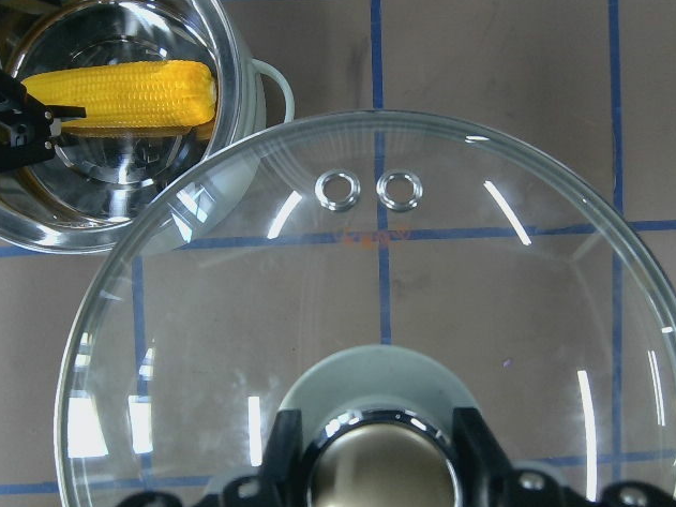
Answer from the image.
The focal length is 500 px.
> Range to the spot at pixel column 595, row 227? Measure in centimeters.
20.4 cm
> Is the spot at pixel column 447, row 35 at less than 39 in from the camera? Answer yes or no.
Yes
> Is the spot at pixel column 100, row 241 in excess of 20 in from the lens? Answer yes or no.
No
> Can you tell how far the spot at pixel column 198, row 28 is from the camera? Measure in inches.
15.9 in
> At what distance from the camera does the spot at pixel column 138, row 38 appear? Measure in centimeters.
41.6 cm
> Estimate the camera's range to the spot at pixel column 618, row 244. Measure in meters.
0.198 m
